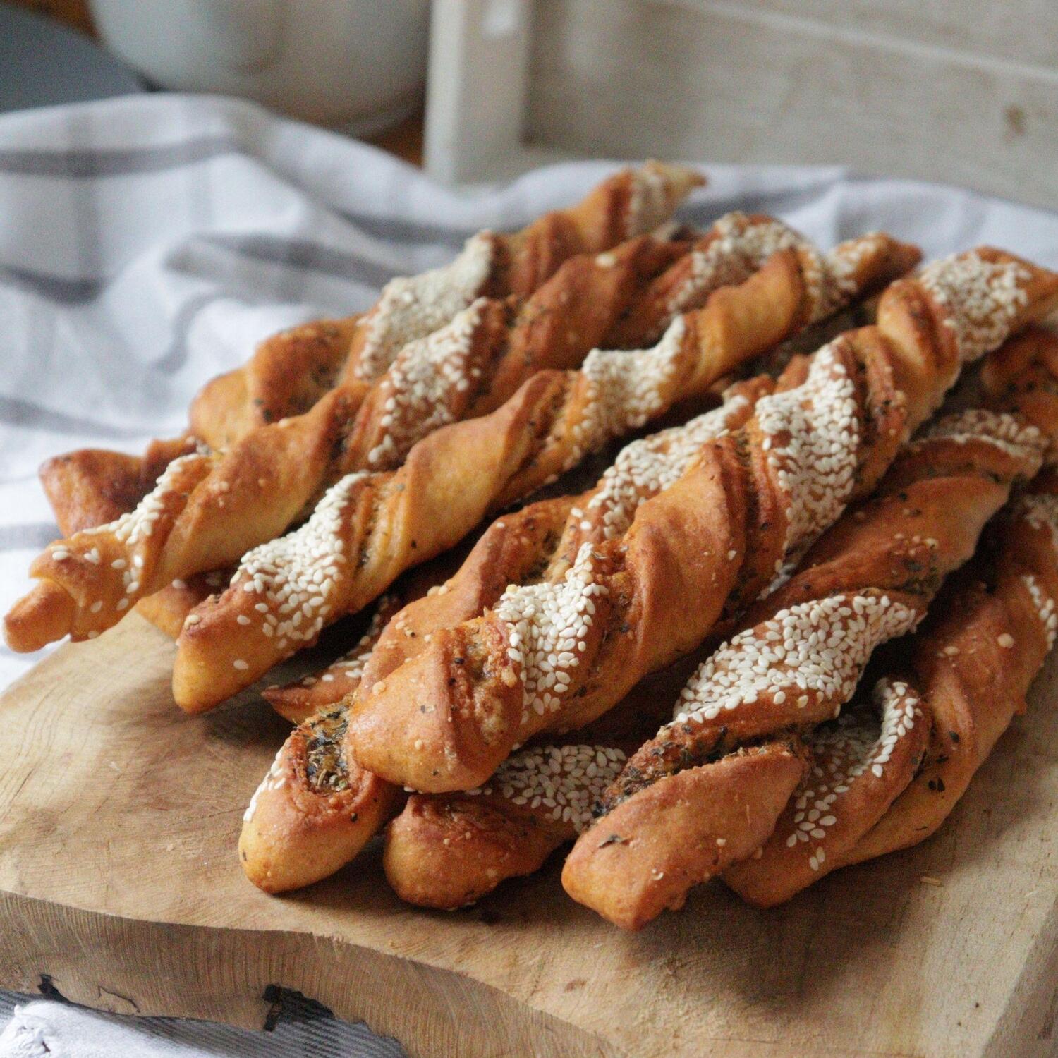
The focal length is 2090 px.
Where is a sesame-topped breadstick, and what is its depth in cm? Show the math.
Position in the image: (419, 408)
Edges: (6, 624), (882, 237)
Span in pixels = √((882 − 6)² + (624 − 237)²) = 958 px
Real span ≈ 18.5 cm
Distance = focal length × real span / span in pixels = 2090 × 18.5 / 958 = 40.4 cm
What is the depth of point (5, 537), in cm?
44.5
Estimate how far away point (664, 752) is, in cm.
34.1
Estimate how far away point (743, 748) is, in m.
0.34
